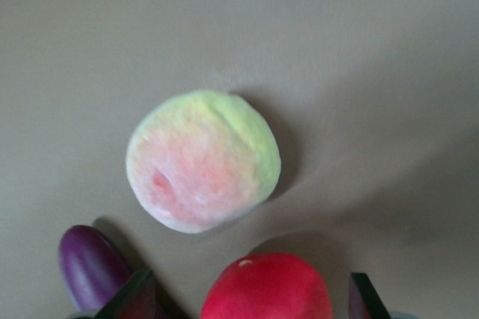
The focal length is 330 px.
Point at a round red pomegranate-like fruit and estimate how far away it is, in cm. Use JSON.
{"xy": [269, 309], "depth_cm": 15.3}
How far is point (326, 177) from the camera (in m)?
0.205
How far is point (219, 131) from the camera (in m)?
0.151
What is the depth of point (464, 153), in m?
0.189
